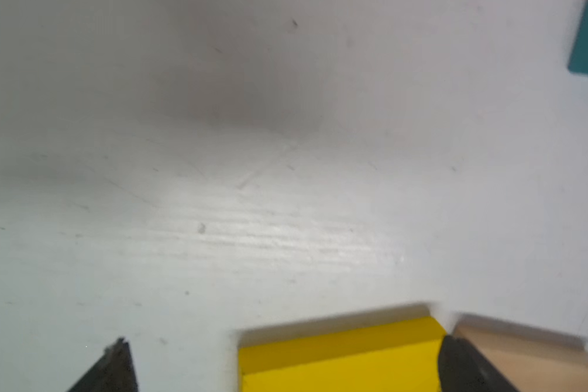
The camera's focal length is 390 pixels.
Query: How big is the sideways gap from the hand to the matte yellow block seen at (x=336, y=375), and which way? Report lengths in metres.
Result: right: 0.017 metres
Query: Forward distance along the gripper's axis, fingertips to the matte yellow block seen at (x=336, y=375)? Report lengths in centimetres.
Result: 4.1 centimetres
